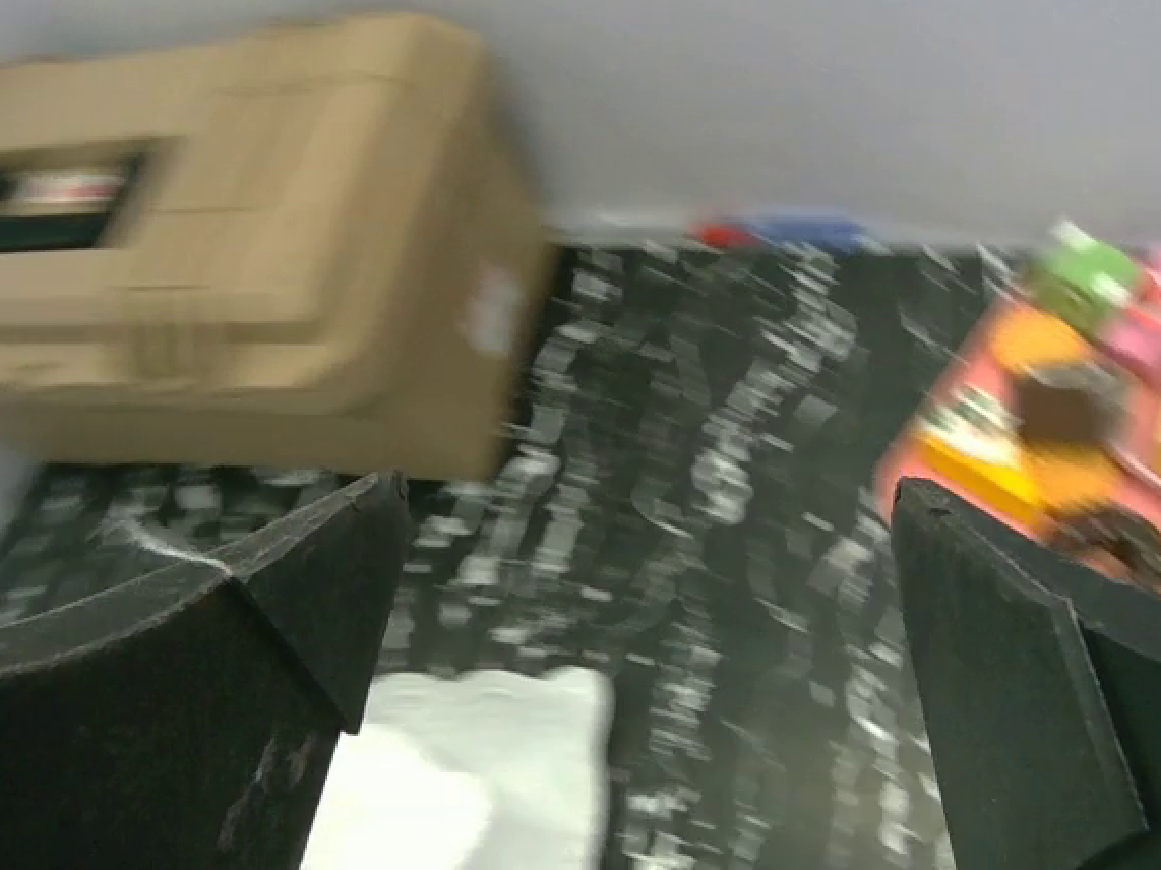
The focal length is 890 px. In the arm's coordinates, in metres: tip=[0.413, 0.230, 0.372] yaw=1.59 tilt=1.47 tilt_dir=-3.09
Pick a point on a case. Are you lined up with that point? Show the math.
Case: pixel (188, 255)
Where the gripper would land, going straight down: (873, 806)
Error right in the image ≈ -0.274 m
Error up in the image ≈ 0.223 m
Image right, in the arm's axes = (cos(yaw), sin(yaw)) = (cos(1.59), sin(1.59)) = (-0.019, 1.000)
Image up, in the arm's axes = (-sin(yaw), cos(yaw)) = (-1.000, -0.019)
Move = error right · image right + error up · image up = -0.274 · (-0.019, 1.000) + 0.223 · (-1.000, -0.019) = (-0.218, -0.278) m
Goal = tip + move = (0.413, 0.230) + (-0.218, -0.278) = (0.195, -0.048) m
Length of the move = √((-0.218)² + (-0.278)²) = 0.353 m
Lined up (within 0.02 m)? 0.353 ≥ 0.02, so no
